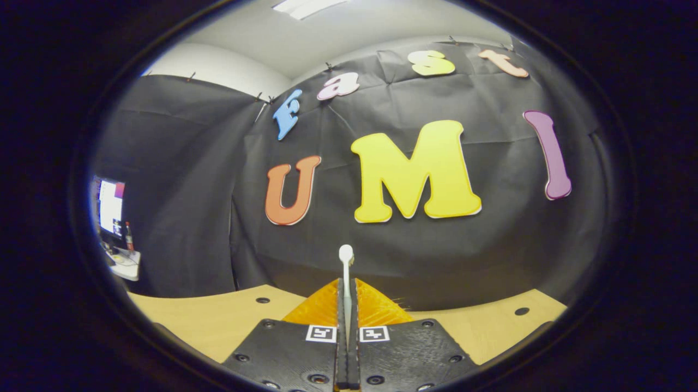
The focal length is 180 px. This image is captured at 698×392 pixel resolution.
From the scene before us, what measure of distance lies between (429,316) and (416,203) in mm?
363

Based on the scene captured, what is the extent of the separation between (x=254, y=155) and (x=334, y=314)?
99.5cm

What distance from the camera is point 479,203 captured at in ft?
1.22

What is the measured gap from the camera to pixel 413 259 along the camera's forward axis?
1.461 ft

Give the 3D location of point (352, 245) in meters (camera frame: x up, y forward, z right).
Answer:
(-0.114, 0.534, 0.016)

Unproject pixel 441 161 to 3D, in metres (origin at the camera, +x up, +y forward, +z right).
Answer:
(0.158, 0.431, 0.260)

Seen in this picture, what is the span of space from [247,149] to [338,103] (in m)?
0.58

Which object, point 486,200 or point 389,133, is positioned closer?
point 486,200

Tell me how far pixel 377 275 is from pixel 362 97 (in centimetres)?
73.8

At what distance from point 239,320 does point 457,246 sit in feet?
2.34

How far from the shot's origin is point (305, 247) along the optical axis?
61.2 cm

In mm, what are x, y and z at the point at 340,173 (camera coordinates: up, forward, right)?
(146, 589, -23)

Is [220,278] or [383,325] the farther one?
[220,278]

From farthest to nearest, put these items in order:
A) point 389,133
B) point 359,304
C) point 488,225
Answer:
1. point 389,133
2. point 488,225
3. point 359,304

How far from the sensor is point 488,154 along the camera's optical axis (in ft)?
1.18

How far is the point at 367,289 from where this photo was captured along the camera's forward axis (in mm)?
119

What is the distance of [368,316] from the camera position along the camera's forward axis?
8.5 centimetres

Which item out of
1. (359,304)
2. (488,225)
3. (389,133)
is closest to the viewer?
(359,304)

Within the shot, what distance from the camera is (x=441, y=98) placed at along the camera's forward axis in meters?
0.43

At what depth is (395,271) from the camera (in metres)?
0.46

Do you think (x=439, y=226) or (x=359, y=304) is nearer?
(x=359, y=304)

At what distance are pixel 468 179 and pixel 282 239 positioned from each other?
686mm

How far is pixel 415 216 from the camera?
0.46 meters
